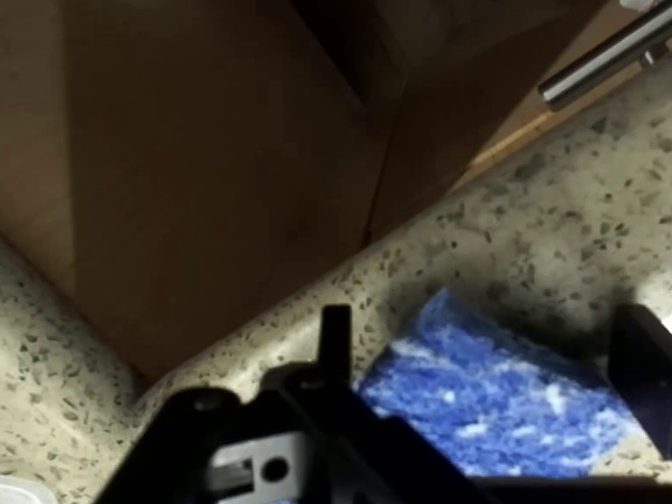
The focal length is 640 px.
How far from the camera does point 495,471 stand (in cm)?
16.0

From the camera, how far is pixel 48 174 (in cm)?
27.9

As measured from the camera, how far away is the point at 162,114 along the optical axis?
393 mm

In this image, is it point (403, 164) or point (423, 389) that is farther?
point (403, 164)

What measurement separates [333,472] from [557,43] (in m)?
0.373

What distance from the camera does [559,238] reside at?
15.7 centimetres

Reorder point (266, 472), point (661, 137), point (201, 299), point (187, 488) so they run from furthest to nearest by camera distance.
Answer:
point (201, 299) > point (661, 137) > point (266, 472) > point (187, 488)

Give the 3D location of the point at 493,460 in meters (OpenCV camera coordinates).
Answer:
(0.040, 0.053, 0.158)

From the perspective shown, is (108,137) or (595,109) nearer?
(595,109)

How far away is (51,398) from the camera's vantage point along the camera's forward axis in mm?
203

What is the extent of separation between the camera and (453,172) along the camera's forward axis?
1.053 ft

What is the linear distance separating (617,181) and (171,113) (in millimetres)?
313

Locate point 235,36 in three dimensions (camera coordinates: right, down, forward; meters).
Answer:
(-0.091, -0.197, 0.596)

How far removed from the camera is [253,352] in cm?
19.1

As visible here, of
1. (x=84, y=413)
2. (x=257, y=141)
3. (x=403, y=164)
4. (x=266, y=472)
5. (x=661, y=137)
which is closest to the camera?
(x=266, y=472)

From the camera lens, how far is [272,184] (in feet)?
1.553

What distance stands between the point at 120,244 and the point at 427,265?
0.171 metres

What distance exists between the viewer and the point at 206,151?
0.416 m

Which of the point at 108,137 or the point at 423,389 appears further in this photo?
the point at 108,137

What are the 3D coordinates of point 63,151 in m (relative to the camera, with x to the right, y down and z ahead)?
(-0.122, -0.045, 0.296)

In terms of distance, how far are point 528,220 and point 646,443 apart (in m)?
0.077

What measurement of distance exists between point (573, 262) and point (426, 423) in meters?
0.055

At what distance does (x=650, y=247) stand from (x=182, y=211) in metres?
0.252
